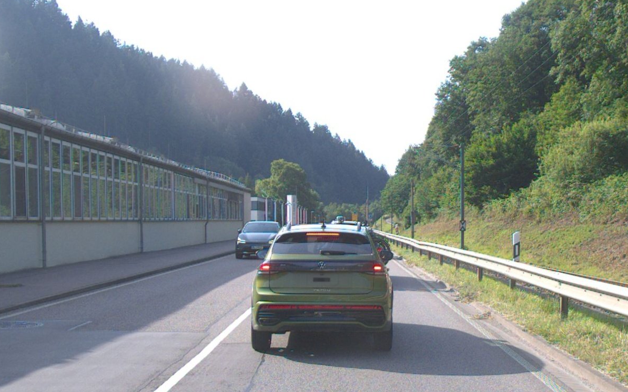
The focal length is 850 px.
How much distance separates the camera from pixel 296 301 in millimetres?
9281

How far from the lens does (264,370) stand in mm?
8953

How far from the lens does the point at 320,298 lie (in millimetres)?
9462

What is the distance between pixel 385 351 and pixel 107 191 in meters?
24.4

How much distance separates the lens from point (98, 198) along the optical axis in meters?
31.3

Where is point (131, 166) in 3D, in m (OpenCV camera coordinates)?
(-7.63, -1.17, 36.14)

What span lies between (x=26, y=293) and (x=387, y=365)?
10.1 metres

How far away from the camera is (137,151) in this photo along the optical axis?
38.8m

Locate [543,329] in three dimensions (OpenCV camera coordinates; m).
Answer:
(3.09, 1.71, 11.27)

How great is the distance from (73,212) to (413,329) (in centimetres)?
1858

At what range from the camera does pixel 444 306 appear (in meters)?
16.1

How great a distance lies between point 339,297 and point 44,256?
58.9 ft

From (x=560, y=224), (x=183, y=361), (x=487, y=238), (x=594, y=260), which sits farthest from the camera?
(x=487, y=238)

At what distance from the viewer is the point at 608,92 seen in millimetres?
71920

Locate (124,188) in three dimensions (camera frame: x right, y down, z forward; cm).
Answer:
(-770, -28, 3510)

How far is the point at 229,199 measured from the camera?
65.4 metres

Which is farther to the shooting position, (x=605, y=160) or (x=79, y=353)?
(x=605, y=160)

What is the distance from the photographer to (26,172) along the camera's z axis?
24.3 meters

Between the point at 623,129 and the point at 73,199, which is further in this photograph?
the point at 623,129

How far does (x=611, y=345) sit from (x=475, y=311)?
6081 millimetres

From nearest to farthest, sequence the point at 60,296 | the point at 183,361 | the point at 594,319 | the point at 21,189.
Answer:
the point at 183,361, the point at 594,319, the point at 60,296, the point at 21,189

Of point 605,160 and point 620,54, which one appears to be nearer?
point 605,160

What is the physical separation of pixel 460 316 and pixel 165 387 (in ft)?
23.9
